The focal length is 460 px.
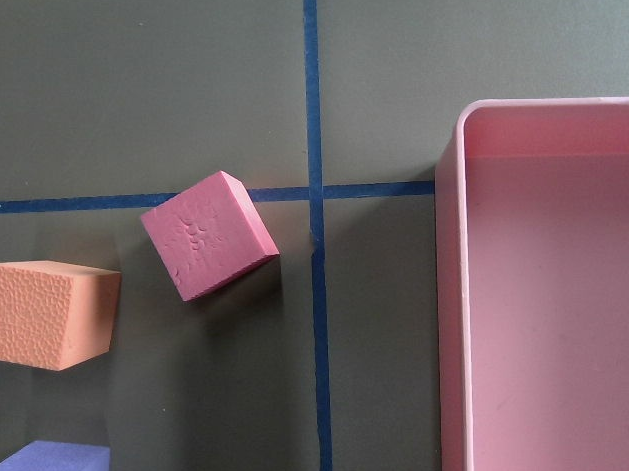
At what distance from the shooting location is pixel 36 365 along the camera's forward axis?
11.43 inches

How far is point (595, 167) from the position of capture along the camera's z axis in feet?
1.067

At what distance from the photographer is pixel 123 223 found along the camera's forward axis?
352 mm

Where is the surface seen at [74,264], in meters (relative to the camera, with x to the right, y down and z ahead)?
(-0.183, 0.022, 0.354)

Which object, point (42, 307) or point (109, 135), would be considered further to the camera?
point (109, 135)

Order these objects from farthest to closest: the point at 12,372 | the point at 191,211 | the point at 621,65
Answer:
the point at 12,372 → the point at 621,65 → the point at 191,211

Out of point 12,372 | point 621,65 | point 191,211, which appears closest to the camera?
point 191,211

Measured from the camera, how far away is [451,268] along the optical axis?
0.871 feet

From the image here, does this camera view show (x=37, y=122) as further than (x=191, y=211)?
Yes

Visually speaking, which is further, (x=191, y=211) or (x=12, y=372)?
(x=12, y=372)

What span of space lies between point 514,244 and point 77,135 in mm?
336

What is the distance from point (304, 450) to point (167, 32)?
33.0cm

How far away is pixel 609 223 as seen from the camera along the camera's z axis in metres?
0.323

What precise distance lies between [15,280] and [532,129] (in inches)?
13.08

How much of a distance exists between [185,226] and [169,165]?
8.3 centimetres

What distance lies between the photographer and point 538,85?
333 millimetres

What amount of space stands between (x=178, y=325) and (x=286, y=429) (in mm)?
111

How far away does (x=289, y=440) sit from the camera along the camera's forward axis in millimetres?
339

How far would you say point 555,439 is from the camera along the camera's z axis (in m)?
0.322

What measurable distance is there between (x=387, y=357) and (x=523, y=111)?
189mm

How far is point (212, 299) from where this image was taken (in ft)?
1.134

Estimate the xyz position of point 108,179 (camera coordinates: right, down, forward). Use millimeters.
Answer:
(-157, -43, 354)

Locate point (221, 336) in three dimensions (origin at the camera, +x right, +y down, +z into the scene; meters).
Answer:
(-0.069, 0.075, 0.345)
